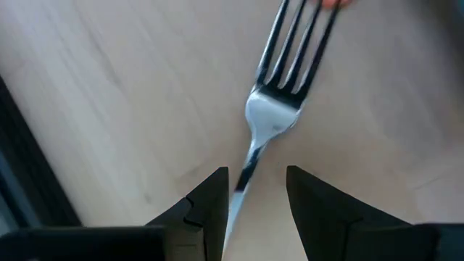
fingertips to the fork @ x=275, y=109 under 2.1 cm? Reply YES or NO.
NO

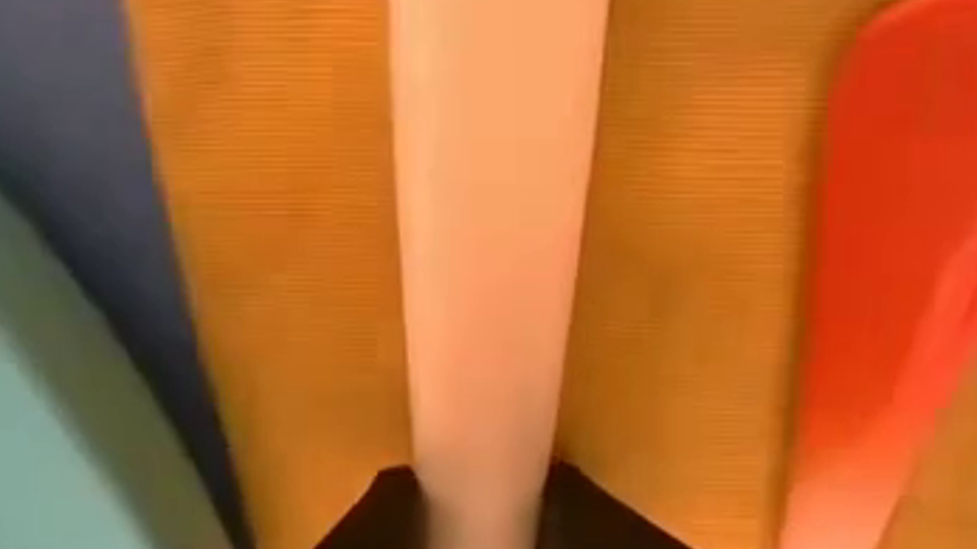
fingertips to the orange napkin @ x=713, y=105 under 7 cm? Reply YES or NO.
YES

